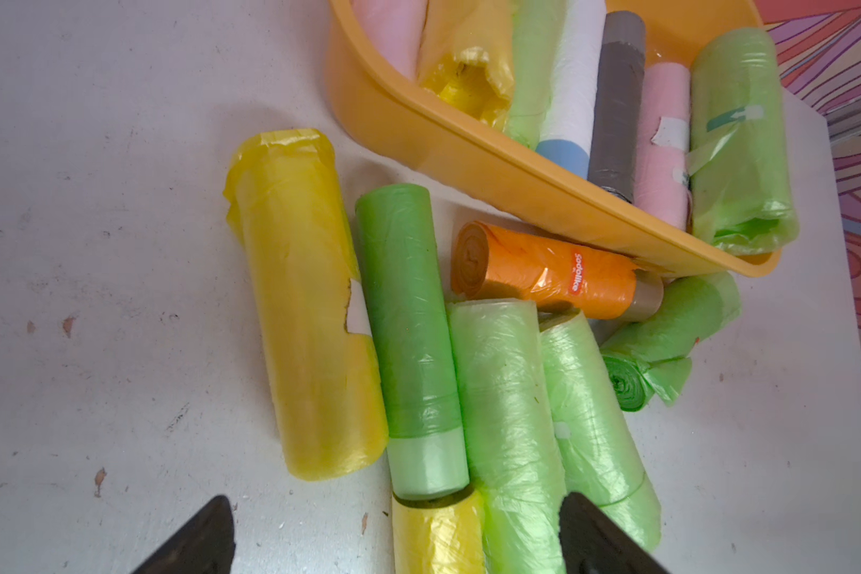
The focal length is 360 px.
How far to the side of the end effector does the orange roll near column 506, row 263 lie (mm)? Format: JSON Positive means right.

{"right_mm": 63}

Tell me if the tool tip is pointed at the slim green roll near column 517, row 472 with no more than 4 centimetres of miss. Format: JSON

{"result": false}

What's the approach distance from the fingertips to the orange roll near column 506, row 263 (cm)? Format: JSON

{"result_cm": 12.7}

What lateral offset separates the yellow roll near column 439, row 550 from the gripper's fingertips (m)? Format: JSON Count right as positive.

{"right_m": 0.021}

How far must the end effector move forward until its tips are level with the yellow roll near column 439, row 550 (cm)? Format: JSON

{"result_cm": 3.8}

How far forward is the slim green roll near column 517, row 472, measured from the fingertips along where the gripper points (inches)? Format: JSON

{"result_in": 2.5}

